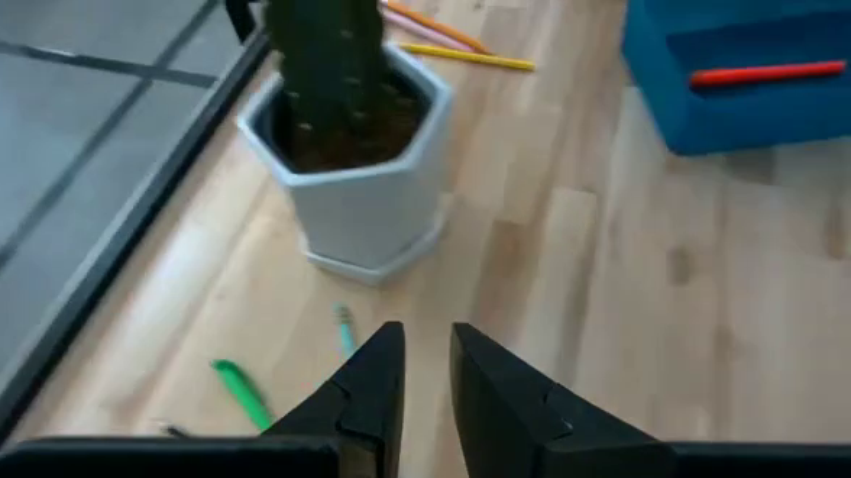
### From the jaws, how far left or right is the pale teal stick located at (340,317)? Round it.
left: 5 centimeters

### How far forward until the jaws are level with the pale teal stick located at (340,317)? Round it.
25 centimeters

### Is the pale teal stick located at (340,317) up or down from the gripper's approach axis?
down

